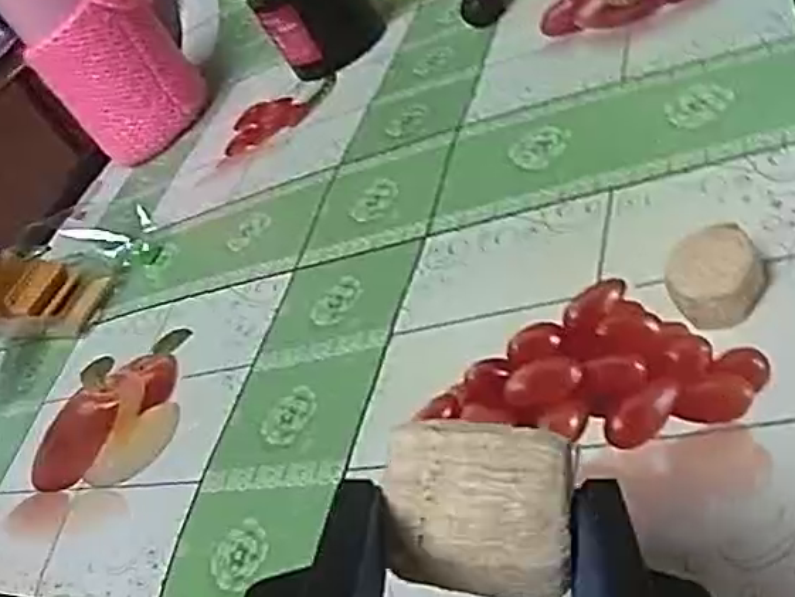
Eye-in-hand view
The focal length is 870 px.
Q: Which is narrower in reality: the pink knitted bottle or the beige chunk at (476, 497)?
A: The beige chunk.
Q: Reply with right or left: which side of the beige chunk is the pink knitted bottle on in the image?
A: Left.
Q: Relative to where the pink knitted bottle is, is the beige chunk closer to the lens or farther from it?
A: Closer.
